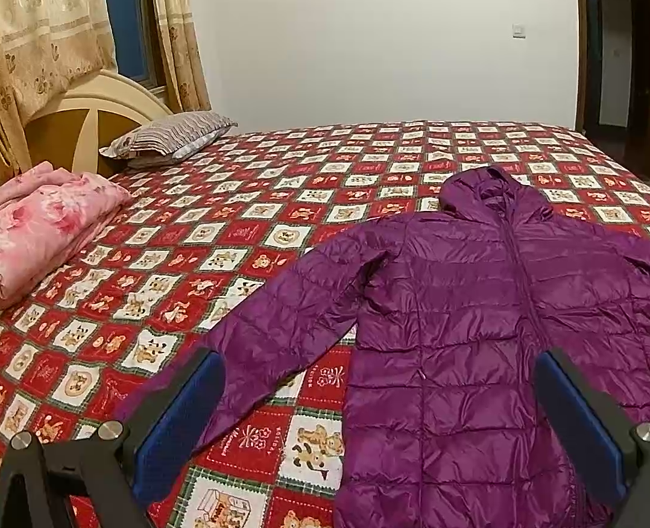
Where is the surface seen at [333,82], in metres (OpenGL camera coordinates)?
(0.030, 1.178, -2.218)

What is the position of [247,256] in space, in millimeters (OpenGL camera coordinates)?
(-145, 13, -683)

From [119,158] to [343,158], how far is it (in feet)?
3.39

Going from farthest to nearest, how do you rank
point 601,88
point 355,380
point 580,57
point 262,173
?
point 601,88, point 580,57, point 262,173, point 355,380

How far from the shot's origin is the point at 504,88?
79.18 inches

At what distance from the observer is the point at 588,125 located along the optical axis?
3095 millimetres

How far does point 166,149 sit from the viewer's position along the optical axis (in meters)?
1.32

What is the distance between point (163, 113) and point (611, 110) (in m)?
4.47

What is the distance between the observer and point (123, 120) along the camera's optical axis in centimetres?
146.1

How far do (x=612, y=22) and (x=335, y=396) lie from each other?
469.1 centimetres

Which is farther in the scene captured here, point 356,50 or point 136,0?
point 356,50

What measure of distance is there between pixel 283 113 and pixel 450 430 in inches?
95.54

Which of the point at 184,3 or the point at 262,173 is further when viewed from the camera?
the point at 184,3

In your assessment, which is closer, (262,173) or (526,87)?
(262,173)

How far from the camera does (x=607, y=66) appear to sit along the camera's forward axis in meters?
2.81

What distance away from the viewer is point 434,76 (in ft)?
6.81

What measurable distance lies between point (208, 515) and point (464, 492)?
0.23 m

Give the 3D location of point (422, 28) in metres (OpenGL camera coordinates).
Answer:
(0.568, 1.473, -1.919)

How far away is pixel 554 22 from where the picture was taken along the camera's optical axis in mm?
1675

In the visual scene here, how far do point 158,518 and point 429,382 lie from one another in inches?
12.59

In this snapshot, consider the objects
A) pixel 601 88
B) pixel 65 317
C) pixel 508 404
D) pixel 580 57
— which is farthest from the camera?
pixel 601 88

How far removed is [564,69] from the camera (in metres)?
1.83

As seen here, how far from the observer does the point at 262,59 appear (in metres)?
2.20
